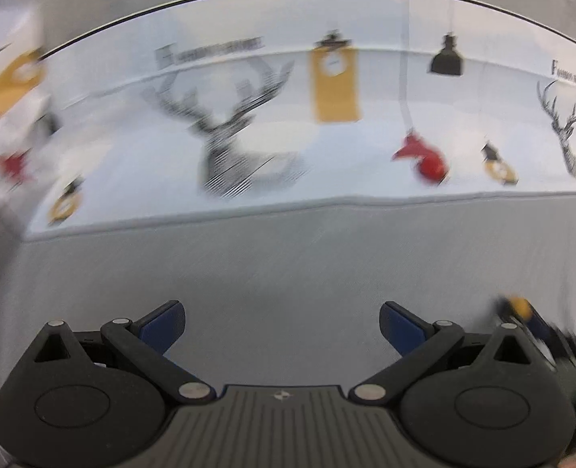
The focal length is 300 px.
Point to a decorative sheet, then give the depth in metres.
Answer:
(276, 132), 0.355 metres

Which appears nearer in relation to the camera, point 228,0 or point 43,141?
point 228,0

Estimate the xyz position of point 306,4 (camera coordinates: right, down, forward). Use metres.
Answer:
(0.022, -0.261, 0.266)

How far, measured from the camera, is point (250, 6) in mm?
264

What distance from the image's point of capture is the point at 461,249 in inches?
10.89

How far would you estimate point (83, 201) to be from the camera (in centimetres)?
31.9

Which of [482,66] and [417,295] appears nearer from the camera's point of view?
[417,295]

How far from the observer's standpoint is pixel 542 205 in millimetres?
303

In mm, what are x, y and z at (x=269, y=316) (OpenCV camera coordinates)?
(-16, 71, 249)

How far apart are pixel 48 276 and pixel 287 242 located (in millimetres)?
284

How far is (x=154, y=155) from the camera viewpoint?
1.139 feet

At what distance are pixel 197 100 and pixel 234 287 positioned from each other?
0.801ft

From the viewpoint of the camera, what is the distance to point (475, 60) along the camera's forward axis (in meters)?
0.301

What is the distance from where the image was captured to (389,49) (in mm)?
306

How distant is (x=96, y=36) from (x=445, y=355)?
1.431ft

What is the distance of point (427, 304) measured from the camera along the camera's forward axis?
0.818 feet

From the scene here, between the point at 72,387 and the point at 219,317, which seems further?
the point at 219,317

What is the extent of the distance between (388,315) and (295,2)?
1.085ft
